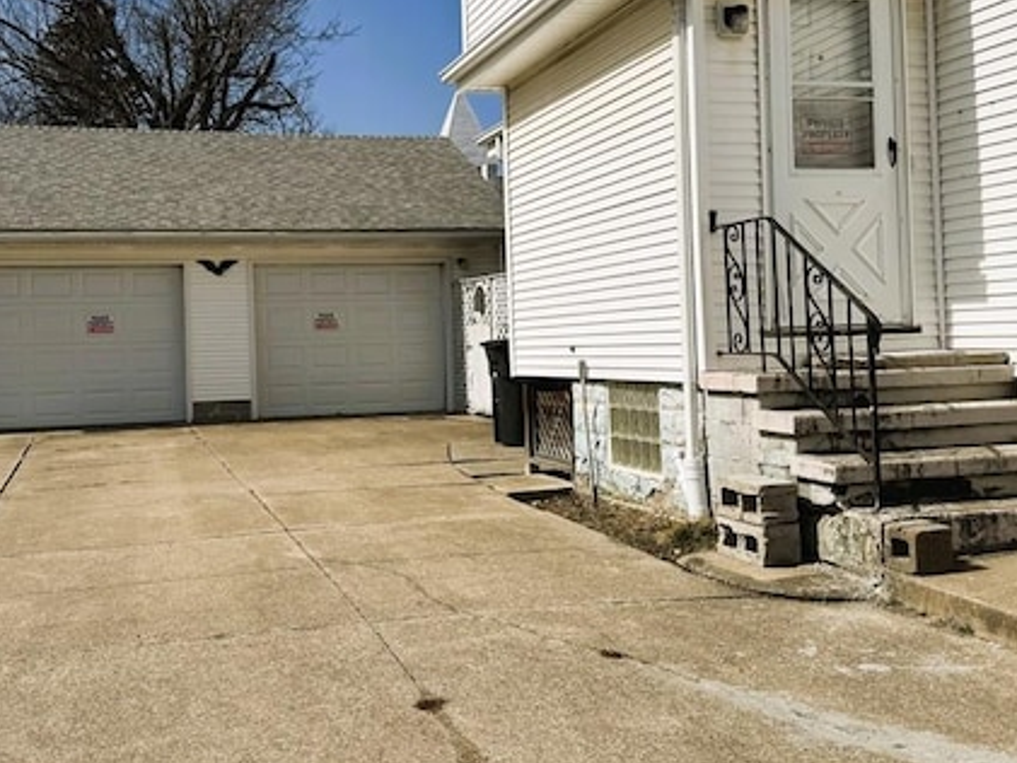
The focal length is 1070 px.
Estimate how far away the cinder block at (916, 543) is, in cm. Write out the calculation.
Edges: (885, 547), (955, 547)
Actual span ≈ 30.8 cm
Span in the image = 955 − 885 = 70 px
Depth = focal length × actual span / span in the image = 1070 × 30.8 / 70 = 470.8 cm
